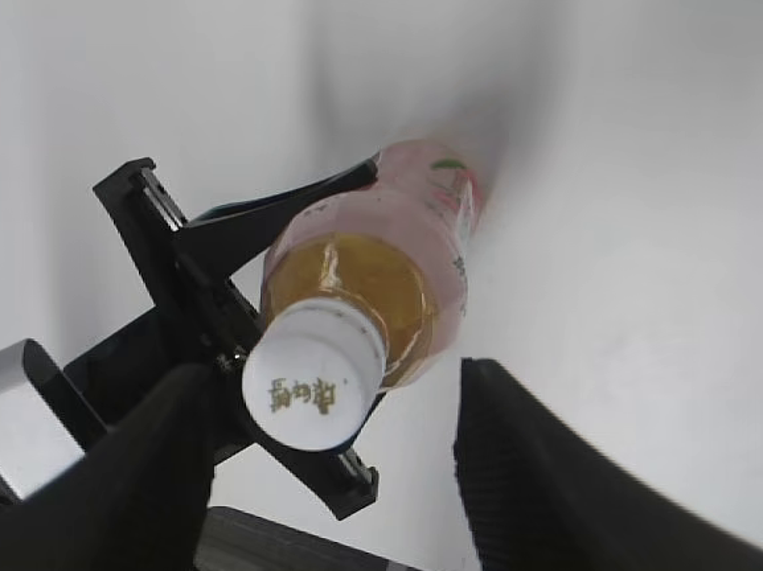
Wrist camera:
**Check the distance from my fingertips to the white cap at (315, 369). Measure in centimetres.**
I estimate 2.3 centimetres.

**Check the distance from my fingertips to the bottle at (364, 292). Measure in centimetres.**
I estimate 5.2 centimetres.

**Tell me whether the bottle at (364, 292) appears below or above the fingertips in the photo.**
In the photo, the bottle at (364, 292) is above the fingertips.

